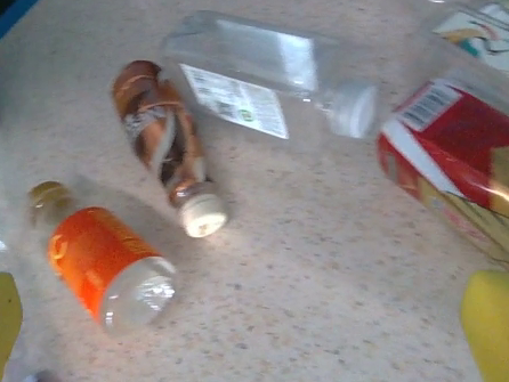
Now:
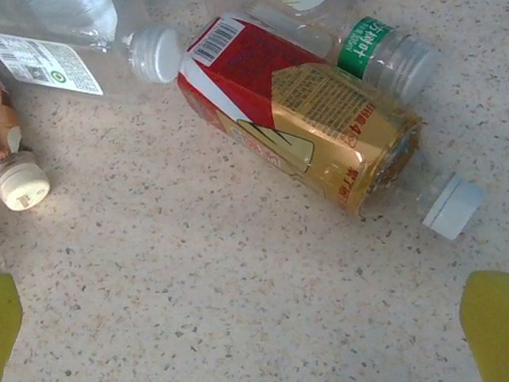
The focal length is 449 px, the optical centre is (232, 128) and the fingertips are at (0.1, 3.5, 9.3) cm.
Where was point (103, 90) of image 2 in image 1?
[288, 135]
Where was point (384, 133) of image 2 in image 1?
out of view
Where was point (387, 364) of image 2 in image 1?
out of view
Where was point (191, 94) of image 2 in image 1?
[390, 155]
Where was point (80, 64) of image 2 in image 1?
[274, 108]
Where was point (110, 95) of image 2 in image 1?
[293, 140]
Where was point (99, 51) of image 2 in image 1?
[300, 100]
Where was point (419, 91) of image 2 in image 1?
out of view
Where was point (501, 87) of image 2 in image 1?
out of view
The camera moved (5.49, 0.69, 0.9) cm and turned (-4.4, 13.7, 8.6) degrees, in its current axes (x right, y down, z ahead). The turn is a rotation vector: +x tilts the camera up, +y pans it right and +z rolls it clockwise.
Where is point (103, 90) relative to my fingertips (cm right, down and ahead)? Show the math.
Same point in image 1: (288, 135)
Lens distortion: small
Corrected for the turn = (288, 135) rotated by (4.4, -13.7, -8.6) degrees = (178, 100)
Disparity in x = 178 - 103 = 75 px
Pixels from centre = 178 - 232 = -54 px
Depth = (focal length * move right - pixels from centre * move ahead) / disparity = (449 * 5.49 - (-54) * 0.9) / 75 = (2465.01 - (-48.6)) / 75 = 2513.61 / 75 = 33.5 cm
Right of the camera = (x - centre x) * depth / focal length = (103 - 232) * 33.5 / 449 = -9.6 cm
Down from the camera = (y - centre y) * depth / focal length = (90 - 128) * 33.5 / 449 = -2.8 cm
From the fingertips = (right, down, depth) - fingertips = (-9.6, -2.8, 33.5) - (0.1, 3.5, 9.3) = (-9.7, -6.3, 24.2) cm
Between the fingers? no
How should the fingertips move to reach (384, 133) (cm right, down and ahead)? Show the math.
Same point in image 1: out of view, so can't triangulate
Depth by eye: about 22.1 cm
Right of the camera = (x - centre x) * depth / focal length = (384 - 232) * 22.1 / 449 = 7.5 cm
Down from the camera = (y - centre y) * depth / focal length = (133 - 128) * 22.1 / 449 = 0.2 cm
From the fingertips = (right, down, depth) - fingertips = (7.5, 0.2, 22.1) - (0.1, 3.5, 9.3) = (7.4, -3.3, 12.8) cm
Between the fingers? no
